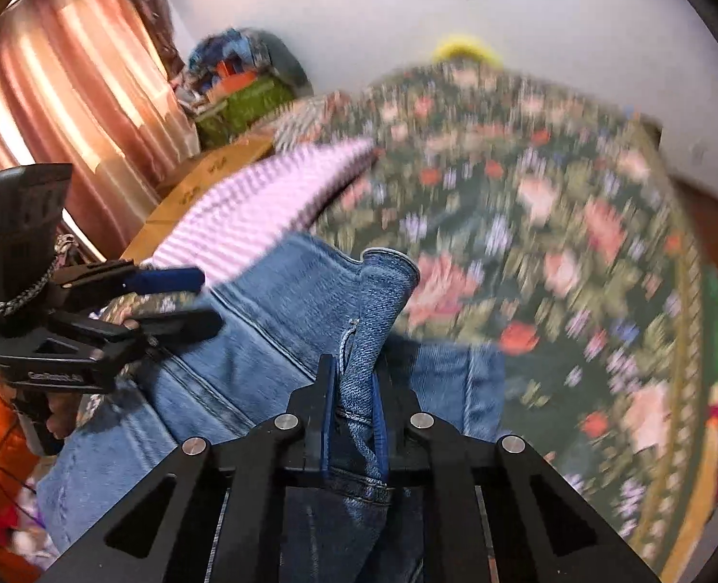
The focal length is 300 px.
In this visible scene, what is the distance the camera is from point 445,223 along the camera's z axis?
0.246 metres

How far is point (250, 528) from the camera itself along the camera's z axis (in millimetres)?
40

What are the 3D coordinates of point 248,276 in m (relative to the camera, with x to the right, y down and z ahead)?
(-0.065, -0.009, 0.168)

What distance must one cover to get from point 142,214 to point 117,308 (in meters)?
1.346

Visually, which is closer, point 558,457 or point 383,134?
point 558,457

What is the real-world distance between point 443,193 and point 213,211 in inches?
12.65

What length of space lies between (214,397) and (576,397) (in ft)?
0.722

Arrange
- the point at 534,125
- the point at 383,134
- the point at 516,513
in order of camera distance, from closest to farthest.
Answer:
the point at 516,513 → the point at 534,125 → the point at 383,134

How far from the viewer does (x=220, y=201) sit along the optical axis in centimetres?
39.5

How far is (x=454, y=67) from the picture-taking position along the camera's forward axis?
48.2 cm

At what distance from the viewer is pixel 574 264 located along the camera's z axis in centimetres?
19.8

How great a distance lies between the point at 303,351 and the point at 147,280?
13.3 centimetres

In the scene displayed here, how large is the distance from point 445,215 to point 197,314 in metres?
0.209

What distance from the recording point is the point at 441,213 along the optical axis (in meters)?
0.250

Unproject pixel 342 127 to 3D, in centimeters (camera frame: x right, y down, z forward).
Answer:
(-3.1, -32.2, 51.9)

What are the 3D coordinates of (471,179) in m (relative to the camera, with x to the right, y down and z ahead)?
(0.105, -0.103, 0.249)

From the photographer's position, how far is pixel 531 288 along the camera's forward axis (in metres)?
0.203

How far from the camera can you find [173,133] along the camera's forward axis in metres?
1.327

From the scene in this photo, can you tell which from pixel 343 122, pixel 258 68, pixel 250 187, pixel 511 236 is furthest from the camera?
pixel 258 68

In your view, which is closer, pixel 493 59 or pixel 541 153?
pixel 541 153

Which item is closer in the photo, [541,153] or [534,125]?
[541,153]

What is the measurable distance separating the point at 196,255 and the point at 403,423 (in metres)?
0.352

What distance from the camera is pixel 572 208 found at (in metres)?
0.208
